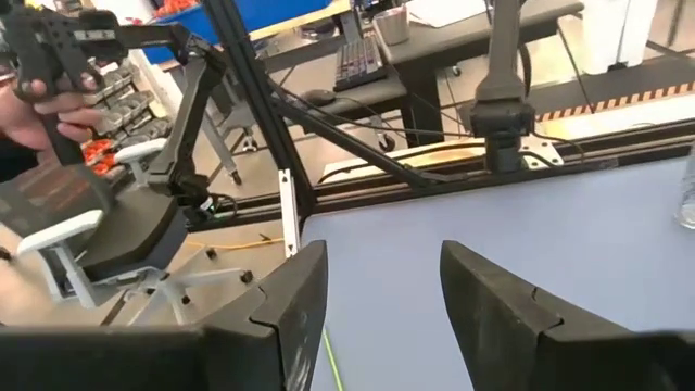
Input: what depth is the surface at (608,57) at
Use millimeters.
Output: 2469 mm.
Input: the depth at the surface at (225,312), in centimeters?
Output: 6.2 cm.
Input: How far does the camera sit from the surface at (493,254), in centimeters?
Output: 47.7 cm.
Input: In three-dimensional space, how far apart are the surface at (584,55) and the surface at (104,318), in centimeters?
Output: 361.4 cm.
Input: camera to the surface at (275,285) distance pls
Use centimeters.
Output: 7.4 cm.
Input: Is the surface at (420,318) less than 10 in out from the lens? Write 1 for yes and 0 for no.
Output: 0
